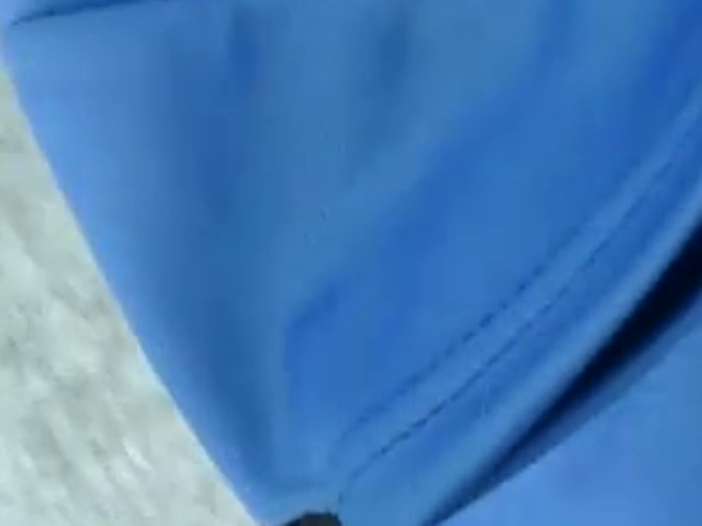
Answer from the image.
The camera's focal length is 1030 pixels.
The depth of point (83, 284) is two hundred seven millimetres.
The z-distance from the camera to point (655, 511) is one hundred ninety-six millimetres.
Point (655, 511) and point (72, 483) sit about one hundred twenty millimetres from each other.
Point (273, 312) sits one hundred ninety-one millimetres from the camera.
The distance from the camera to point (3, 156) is two hundred two millimetres.
